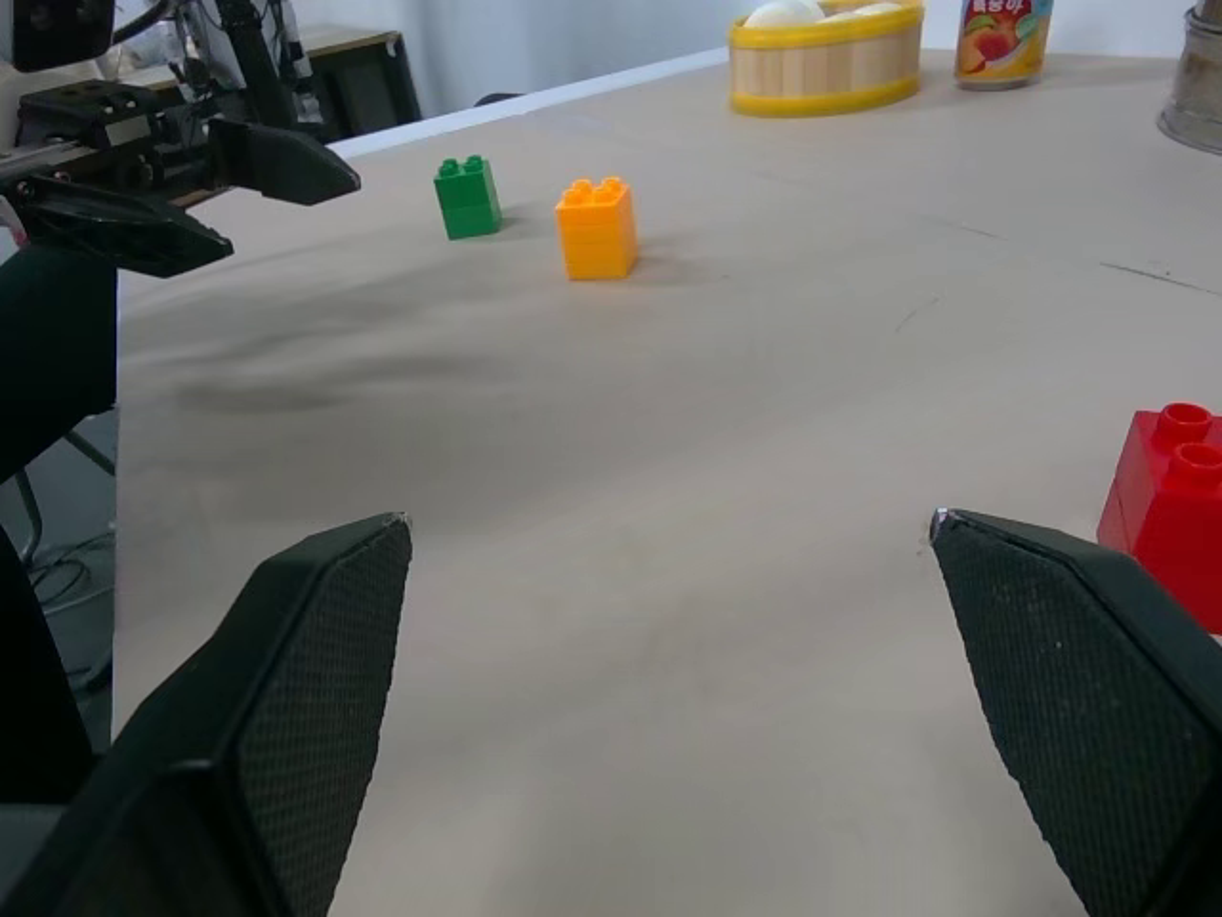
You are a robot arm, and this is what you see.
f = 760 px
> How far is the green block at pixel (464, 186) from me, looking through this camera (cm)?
around 44.1 cm
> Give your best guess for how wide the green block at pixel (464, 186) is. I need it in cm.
around 3.3 cm
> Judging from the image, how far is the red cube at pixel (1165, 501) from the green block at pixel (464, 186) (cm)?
around 38.6 cm
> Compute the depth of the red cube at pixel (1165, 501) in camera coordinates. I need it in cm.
around 15.1 cm
